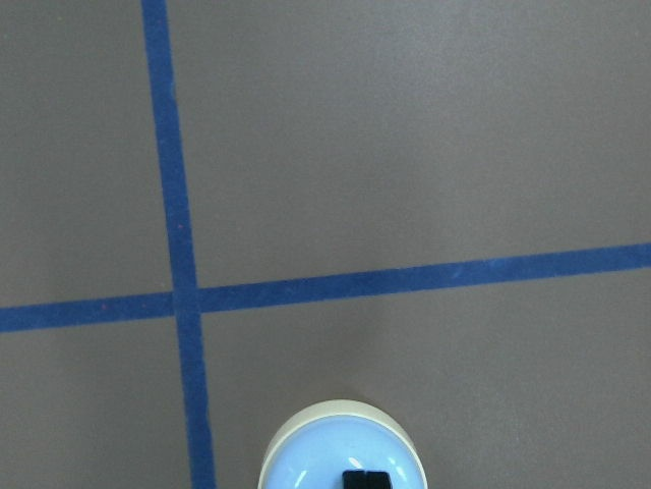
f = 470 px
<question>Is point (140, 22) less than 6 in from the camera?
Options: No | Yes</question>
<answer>No</answer>
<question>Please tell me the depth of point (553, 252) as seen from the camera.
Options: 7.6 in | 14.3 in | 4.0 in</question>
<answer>7.6 in</answer>
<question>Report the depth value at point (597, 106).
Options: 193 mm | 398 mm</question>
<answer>193 mm</answer>
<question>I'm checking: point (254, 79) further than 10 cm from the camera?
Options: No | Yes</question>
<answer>Yes</answer>
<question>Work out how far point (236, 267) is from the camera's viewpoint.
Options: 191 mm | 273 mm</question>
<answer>191 mm</answer>
